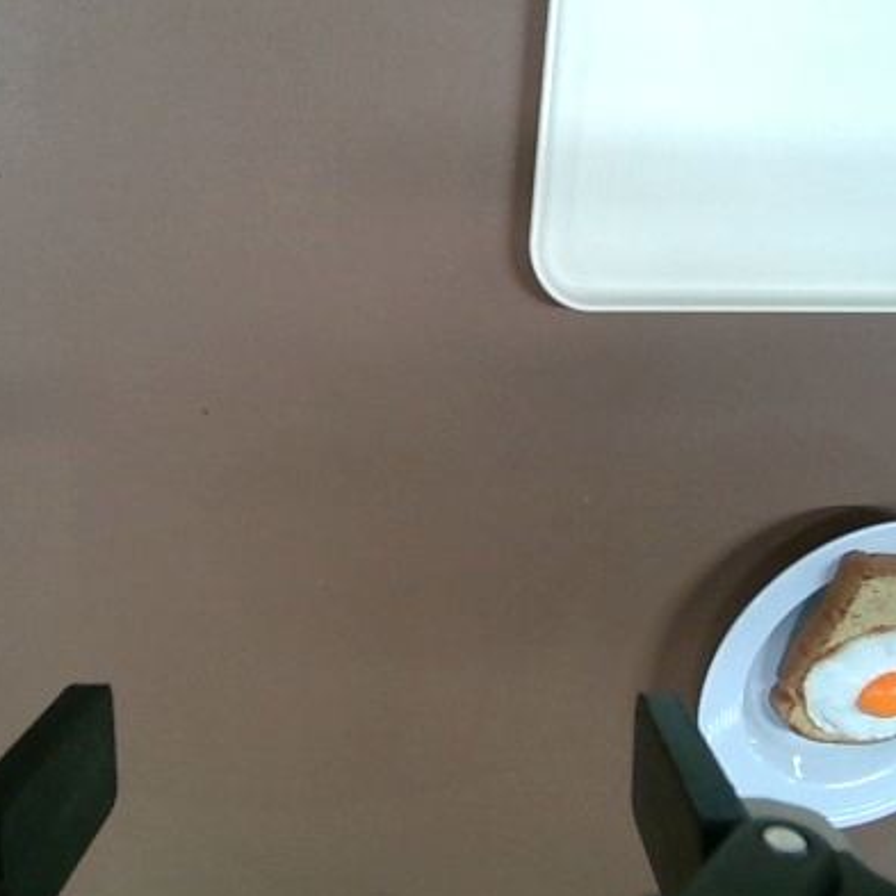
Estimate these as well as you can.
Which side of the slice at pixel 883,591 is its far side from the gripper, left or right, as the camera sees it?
Right.
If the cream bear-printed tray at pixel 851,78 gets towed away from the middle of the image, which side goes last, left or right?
Left.
